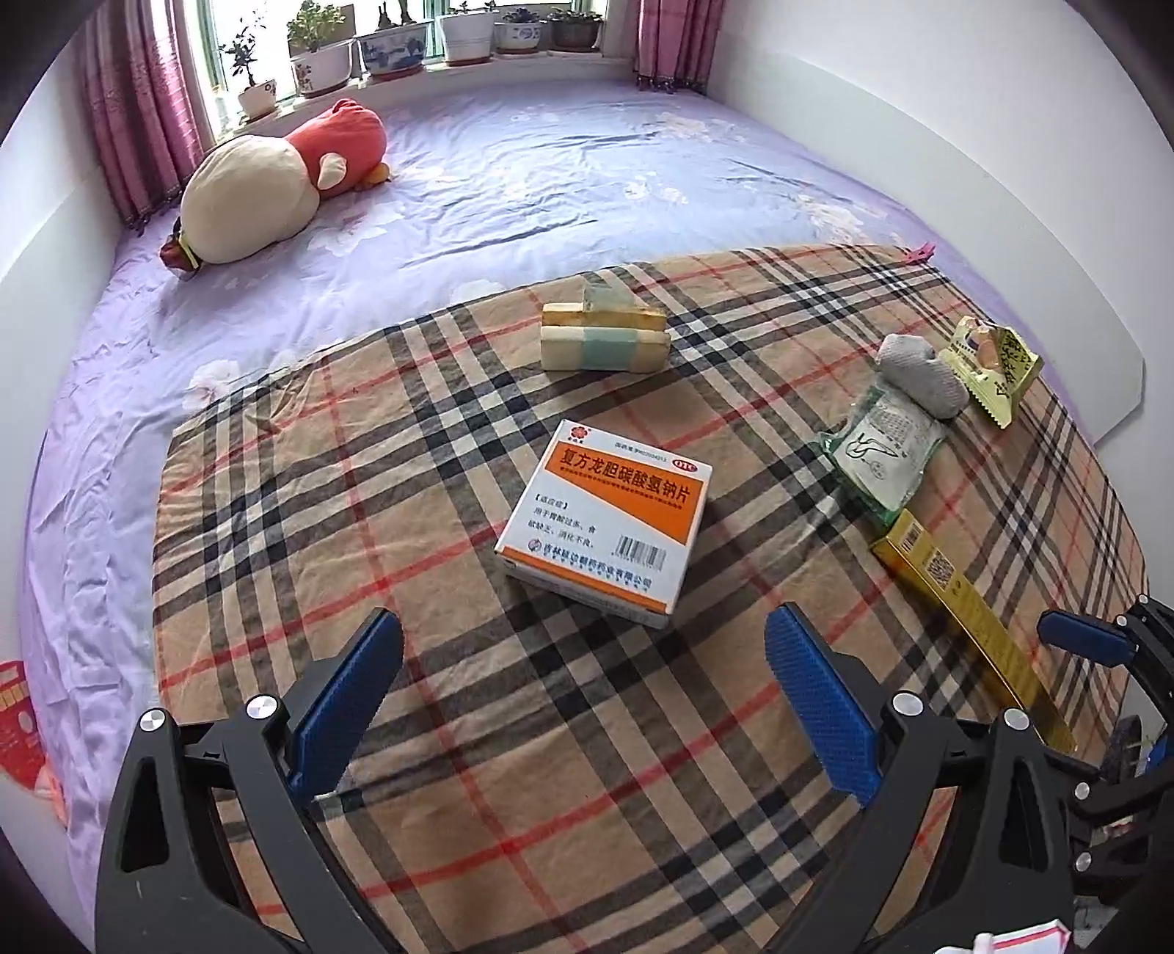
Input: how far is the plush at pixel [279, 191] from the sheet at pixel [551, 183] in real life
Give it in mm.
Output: 540 mm
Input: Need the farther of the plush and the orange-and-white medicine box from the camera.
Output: the plush
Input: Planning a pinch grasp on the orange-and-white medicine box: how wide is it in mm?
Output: 50 mm
